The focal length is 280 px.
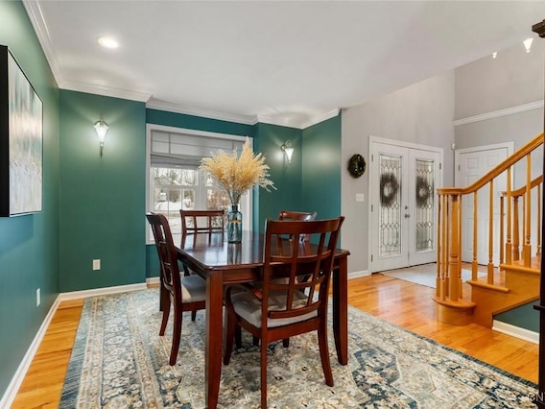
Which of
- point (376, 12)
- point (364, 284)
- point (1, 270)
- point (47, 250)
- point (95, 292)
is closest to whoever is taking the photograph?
point (1, 270)

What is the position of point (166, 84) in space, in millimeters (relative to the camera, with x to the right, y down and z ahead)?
(-1233, -1382, 3214)

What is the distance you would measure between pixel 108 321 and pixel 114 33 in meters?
2.46

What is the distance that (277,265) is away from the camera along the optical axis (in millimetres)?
1558

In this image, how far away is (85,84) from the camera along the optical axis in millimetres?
3115

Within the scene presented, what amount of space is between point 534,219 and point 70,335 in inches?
232

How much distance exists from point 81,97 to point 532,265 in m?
4.69

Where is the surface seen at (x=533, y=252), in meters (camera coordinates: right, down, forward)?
(3.55, 0.65, 4.05)

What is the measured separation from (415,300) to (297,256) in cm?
239

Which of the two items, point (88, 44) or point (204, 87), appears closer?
point (88, 44)

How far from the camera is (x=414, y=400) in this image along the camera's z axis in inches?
61.2

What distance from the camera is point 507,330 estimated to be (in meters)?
2.43

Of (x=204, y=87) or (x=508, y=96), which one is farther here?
(x=508, y=96)

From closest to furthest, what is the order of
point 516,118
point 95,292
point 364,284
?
point 95,292
point 364,284
point 516,118

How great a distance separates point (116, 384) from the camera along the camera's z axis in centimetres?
161

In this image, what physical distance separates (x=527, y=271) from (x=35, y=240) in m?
3.80

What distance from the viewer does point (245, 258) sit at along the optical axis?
1624 millimetres

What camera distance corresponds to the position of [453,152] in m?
5.46

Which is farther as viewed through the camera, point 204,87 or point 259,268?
point 204,87

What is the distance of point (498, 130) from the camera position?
16.0 ft

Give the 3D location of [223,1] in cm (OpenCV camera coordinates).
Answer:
(-34, -138, 191)

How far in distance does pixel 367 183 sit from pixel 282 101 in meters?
1.76

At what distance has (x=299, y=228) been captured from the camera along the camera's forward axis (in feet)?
4.58
